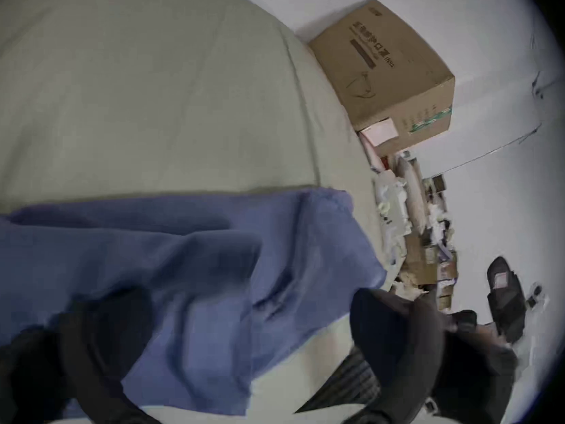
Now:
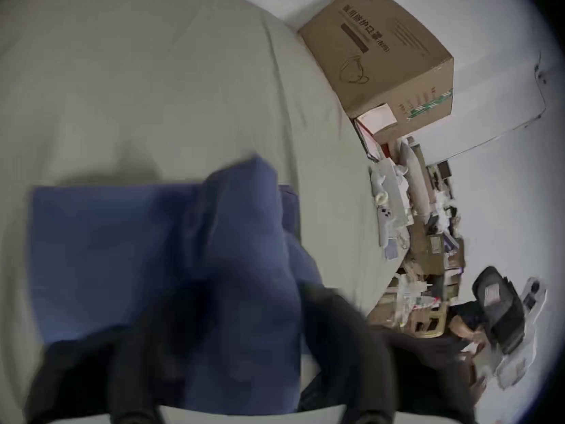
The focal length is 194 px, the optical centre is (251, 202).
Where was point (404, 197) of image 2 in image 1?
[403, 207]
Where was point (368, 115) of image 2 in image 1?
[372, 128]
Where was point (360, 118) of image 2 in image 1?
[364, 131]
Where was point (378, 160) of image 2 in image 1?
[380, 171]
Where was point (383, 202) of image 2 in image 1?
[385, 211]
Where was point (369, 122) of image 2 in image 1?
[372, 136]
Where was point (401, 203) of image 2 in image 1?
[400, 214]
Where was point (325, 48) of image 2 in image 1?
[334, 61]
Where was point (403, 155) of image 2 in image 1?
[401, 169]
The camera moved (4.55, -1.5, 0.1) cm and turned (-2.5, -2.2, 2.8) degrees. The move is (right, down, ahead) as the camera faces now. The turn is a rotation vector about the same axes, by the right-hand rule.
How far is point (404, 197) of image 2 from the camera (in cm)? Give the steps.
Match in image 1: (403, 207)
Lens distortion: too large to triangulate
Depth by eye ≈ 62.1 cm
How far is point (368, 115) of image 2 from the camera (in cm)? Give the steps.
Match in image 1: (372, 128)
Lens distortion: too large to triangulate
Depth by eye ≈ 63.0 cm
